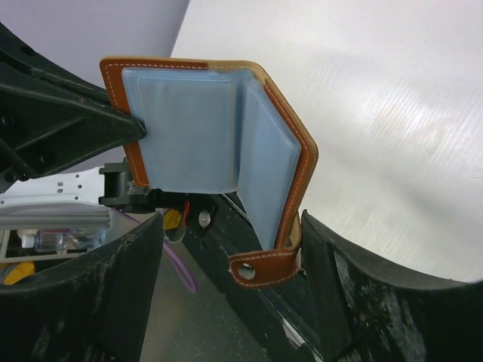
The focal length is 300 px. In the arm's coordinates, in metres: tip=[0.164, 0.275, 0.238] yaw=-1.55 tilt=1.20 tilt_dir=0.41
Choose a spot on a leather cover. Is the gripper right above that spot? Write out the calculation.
Leather cover: pixel (277, 264)
Going straight down, the gripper lands at: (266, 222)
Error right in the image ≈ 0.021 m
Error up in the image ≈ -0.020 m
Image right, in the arm's axes = (cos(yaw), sin(yaw)) = (cos(-1.55), sin(-1.55)) = (0.021, -1.000)
Image up, in the arm's axes = (-sin(yaw), cos(yaw)) = (1.000, 0.021)
Move = error right · image right + error up · image up = 0.021 · (0.021, -1.000) + (-0.020) · (1.000, 0.021) = (-0.020, -0.021) m
Target = tip + move = (0.164, 0.275) + (-0.020, -0.021) = (0.144, 0.254) m
Distance to move = √((-0.020)² + (-0.021)²) = 0.029 m
Lined up (within 0.02 m)? 0.029 ≥ 0.02, so no
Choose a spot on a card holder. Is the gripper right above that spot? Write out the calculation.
Card holder: pixel (225, 133)
Going straight down, the gripper lands at: (266, 222)
Error right in the image ≈ -0.021 m
Error up in the image ≈ 0.055 m
Image right, in the arm's axes = (cos(yaw), sin(yaw)) = (cos(-1.55), sin(-1.55)) = (0.021, -1.000)
Image up, in the arm's axes = (-sin(yaw), cos(yaw)) = (1.000, 0.021)
Move = error right · image right + error up · image up = -0.021 · (0.021, -1.000) + 0.055 · (1.000, 0.021) = (0.055, 0.022) m
Target = tip + move = (0.164, 0.275) + (0.055, 0.022) = (0.219, 0.297) m
Distance to move = √(0.055² + 0.022²) = 0.059 m
Lined up (within 0.02 m)? 0.059 ≥ 0.02, so no
